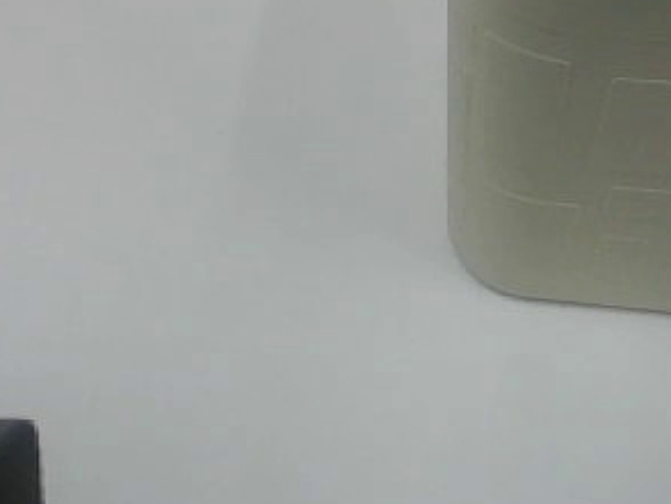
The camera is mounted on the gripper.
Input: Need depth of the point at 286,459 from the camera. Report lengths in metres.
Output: 0.379 m
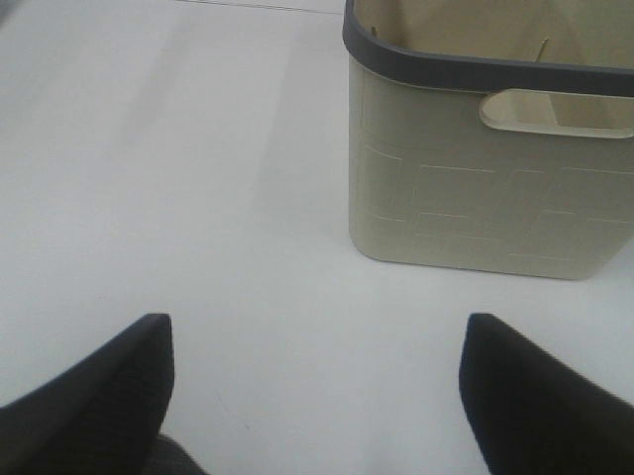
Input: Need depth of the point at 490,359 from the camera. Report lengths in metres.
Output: 0.103 m
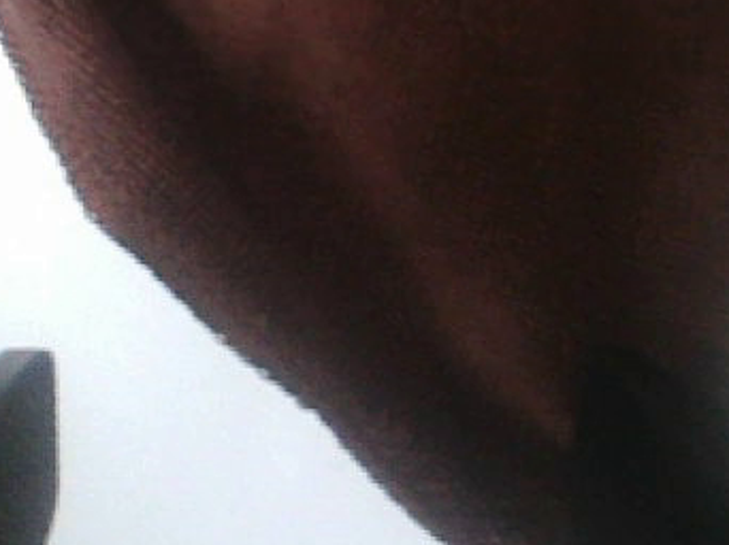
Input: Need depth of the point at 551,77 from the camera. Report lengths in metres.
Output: 0.122 m
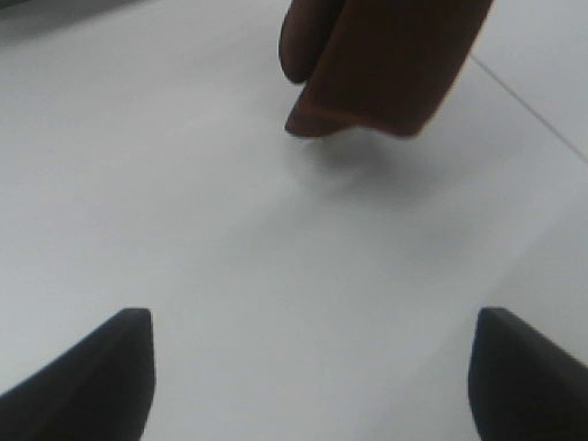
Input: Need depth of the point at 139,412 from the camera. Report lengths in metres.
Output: 0.112 m
